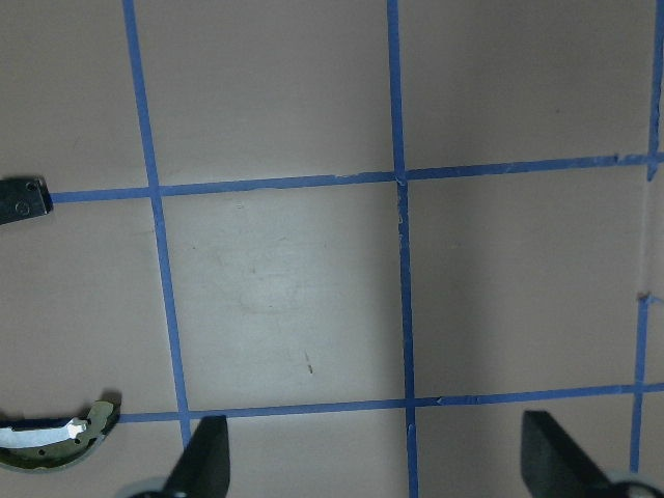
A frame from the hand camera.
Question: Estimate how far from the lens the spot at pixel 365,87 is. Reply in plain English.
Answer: 0.450 metres, roughly.

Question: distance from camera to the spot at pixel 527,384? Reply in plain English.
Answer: The camera is 0.507 metres from the spot at pixel 527,384.

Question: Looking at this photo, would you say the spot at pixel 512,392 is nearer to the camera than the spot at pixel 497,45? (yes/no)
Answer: no

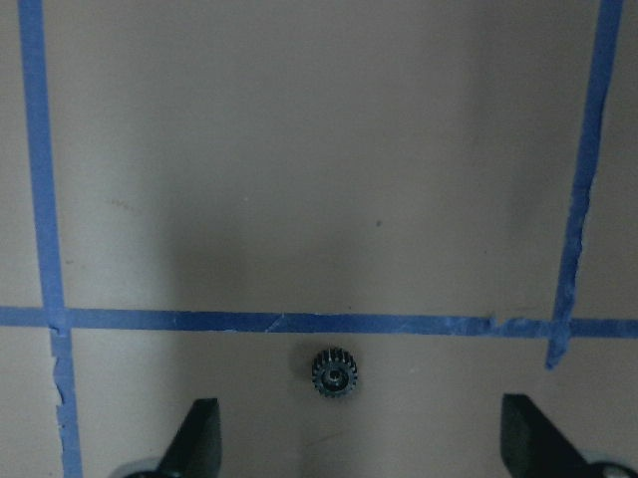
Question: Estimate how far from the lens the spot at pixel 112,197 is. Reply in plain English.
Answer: 0.209 metres, roughly.

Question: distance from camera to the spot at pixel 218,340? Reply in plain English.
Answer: The camera is 0.225 metres from the spot at pixel 218,340.

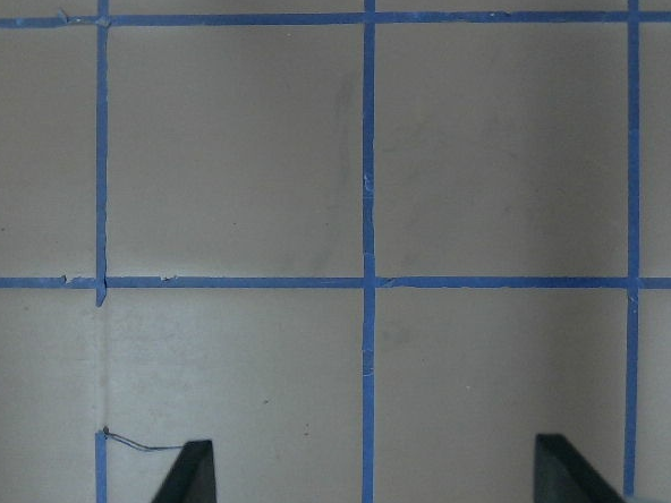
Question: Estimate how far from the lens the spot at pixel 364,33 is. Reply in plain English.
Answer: 0.480 metres, roughly.

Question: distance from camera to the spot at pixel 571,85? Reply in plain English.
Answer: The camera is 0.478 metres from the spot at pixel 571,85.

